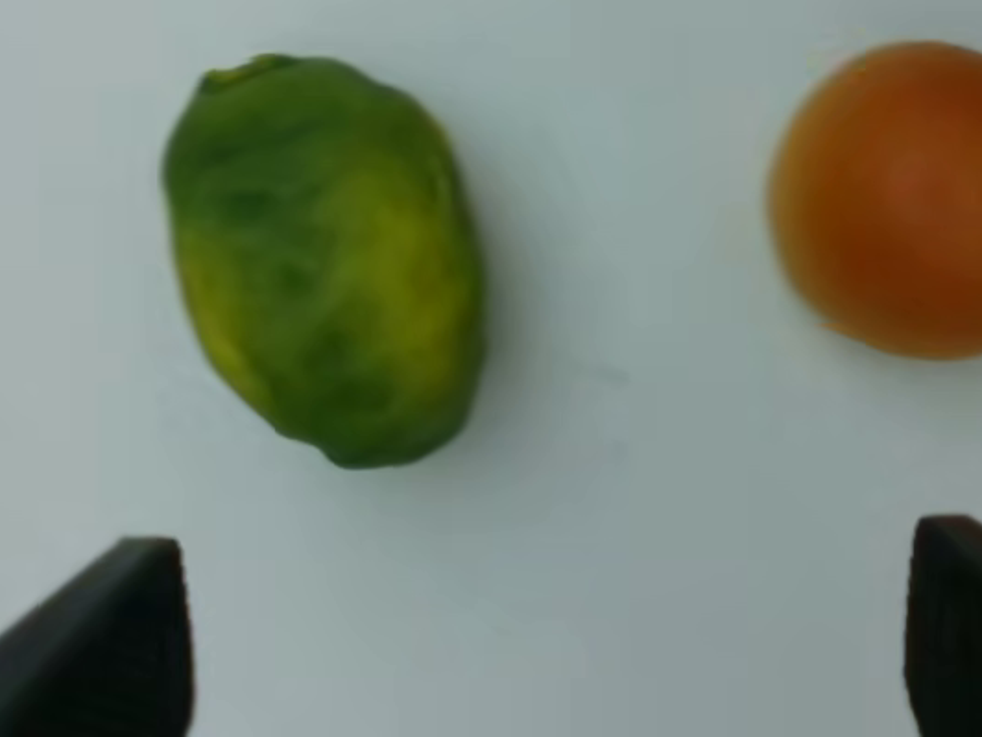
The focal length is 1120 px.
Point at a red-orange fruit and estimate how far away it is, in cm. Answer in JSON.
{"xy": [931, 200], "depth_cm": 22.0}
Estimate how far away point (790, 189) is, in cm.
24.4
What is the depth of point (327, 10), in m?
0.265
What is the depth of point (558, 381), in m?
0.270
